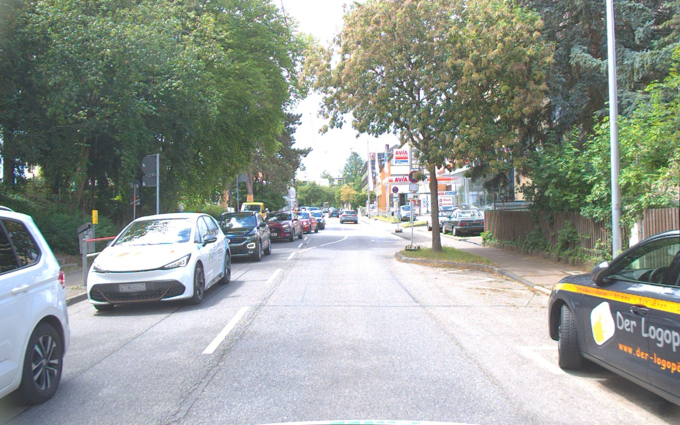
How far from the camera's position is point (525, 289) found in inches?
443

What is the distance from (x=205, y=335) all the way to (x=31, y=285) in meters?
2.52

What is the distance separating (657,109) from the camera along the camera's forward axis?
13.9 meters

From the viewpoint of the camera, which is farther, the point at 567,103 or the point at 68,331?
the point at 567,103

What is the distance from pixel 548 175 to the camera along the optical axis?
14557 millimetres

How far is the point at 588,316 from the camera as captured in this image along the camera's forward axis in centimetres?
526

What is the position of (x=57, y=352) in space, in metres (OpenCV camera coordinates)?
(-2.46, 1.17, 4.89)

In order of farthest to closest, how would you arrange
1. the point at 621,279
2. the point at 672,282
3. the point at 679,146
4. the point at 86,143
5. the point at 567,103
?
the point at 86,143 > the point at 567,103 > the point at 679,146 > the point at 621,279 > the point at 672,282

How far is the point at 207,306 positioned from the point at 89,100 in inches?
688

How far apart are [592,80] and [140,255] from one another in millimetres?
14370

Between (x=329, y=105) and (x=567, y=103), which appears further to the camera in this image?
(x=329, y=105)

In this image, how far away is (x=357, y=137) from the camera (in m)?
21.2

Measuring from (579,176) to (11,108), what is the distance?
611 inches

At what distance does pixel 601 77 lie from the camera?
1732 cm

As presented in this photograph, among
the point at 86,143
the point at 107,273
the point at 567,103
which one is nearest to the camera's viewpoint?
the point at 107,273

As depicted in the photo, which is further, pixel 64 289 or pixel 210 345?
pixel 210 345

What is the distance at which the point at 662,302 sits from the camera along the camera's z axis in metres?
4.19

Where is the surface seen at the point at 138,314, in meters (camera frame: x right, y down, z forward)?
(-3.19, 1.55, 8.81)

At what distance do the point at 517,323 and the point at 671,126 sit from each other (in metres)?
6.69

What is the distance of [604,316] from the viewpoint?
16.4ft

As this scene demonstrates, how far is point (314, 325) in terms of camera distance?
745cm

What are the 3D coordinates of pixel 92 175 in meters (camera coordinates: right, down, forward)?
(-9.75, -1.22, 21.99)

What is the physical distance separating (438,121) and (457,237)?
11.8 meters
